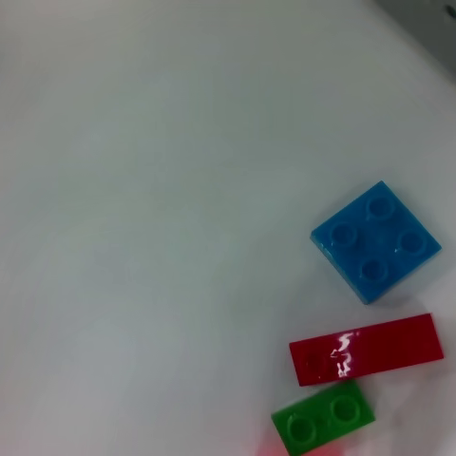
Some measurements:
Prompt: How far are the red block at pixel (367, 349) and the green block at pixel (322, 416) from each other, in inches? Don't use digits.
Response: One inch

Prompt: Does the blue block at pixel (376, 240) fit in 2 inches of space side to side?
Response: Yep

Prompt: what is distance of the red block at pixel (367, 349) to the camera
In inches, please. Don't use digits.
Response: Eight inches

